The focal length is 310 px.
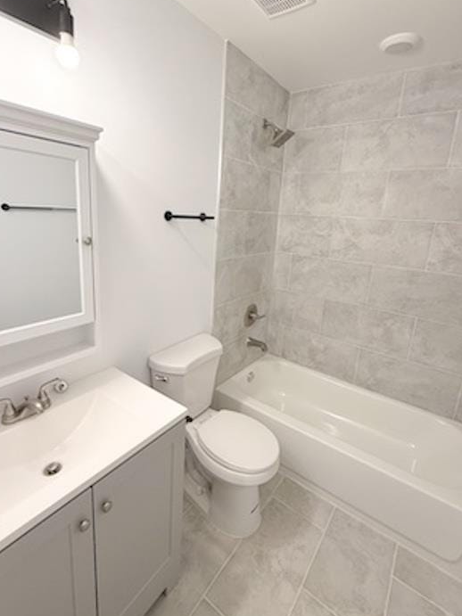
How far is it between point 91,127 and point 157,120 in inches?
16.8

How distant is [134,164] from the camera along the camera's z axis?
1244mm

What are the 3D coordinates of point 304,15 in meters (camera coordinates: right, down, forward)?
(0.32, -1.28, 1.26)

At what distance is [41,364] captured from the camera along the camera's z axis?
3.53 ft

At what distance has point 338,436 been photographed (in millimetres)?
2225

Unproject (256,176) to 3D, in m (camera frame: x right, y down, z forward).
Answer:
(0.16, -0.87, 1.96)

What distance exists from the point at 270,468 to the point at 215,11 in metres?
2.07

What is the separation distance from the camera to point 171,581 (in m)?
1.33

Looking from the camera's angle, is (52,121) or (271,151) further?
(271,151)

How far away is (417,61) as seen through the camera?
1.61 m

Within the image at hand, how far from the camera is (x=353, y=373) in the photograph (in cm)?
229

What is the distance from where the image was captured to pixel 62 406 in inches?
44.0

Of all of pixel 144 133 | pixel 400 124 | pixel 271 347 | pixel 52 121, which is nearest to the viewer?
pixel 52 121

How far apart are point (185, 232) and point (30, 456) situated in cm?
112

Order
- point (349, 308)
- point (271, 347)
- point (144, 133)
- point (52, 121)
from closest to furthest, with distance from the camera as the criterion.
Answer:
point (52, 121), point (144, 133), point (349, 308), point (271, 347)

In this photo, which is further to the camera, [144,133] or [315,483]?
[315,483]

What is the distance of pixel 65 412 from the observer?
1.11 meters

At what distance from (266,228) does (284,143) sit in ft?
2.01

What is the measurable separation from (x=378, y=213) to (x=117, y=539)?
80.8 inches

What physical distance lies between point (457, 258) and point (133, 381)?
1839mm

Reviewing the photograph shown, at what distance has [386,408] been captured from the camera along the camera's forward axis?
2178mm

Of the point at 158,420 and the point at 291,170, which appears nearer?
the point at 158,420

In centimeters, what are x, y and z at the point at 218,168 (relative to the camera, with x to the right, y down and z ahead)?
(-7, -78, 167)
